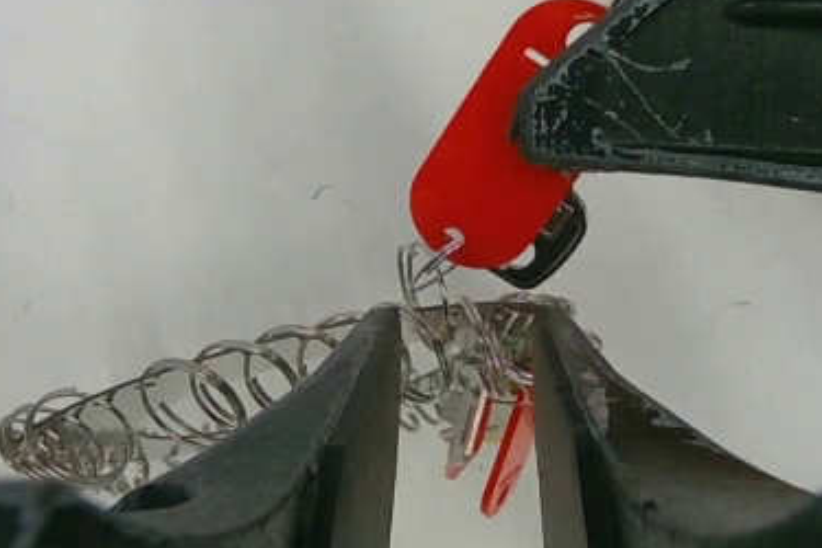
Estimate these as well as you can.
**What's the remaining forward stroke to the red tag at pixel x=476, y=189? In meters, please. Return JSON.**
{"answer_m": 0.009}

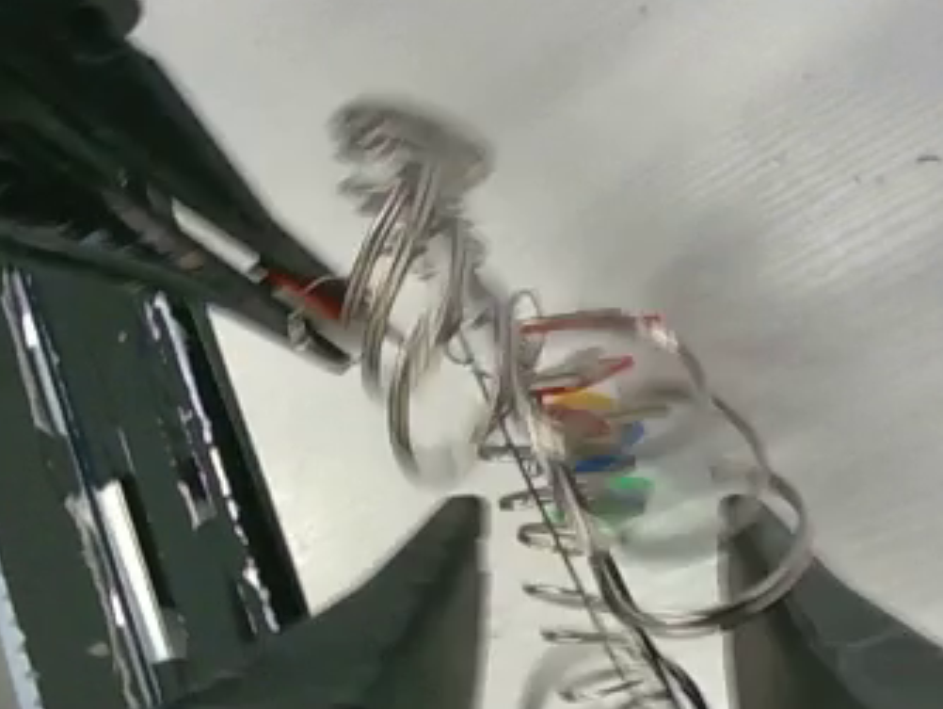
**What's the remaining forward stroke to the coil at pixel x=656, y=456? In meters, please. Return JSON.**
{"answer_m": 0.112}

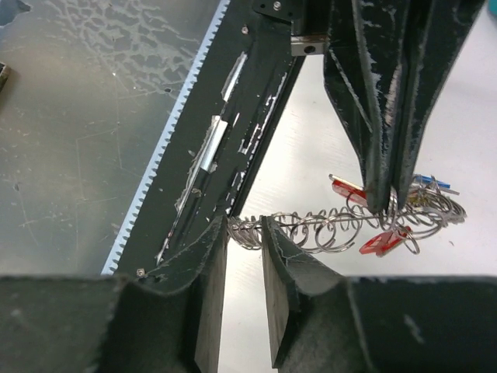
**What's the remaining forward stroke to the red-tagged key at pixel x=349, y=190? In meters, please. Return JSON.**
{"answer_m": 0.022}

